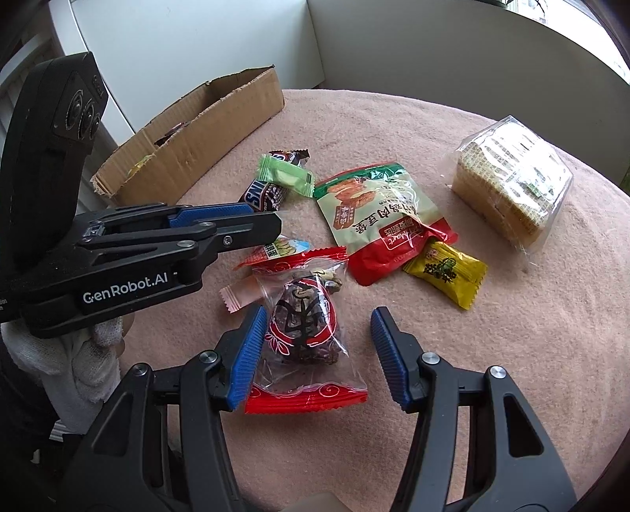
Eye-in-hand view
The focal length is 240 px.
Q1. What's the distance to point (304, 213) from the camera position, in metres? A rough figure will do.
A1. Depth: 0.17 metres.

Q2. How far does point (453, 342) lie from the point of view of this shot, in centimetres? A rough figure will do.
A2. Around 10 centimetres.

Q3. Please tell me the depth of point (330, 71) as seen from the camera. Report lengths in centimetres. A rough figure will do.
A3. 64 centimetres or so.

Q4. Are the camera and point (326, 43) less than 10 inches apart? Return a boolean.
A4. False

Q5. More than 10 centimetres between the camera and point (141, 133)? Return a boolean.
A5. True

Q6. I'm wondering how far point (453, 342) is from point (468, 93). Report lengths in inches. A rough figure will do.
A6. My estimate is 27 inches.

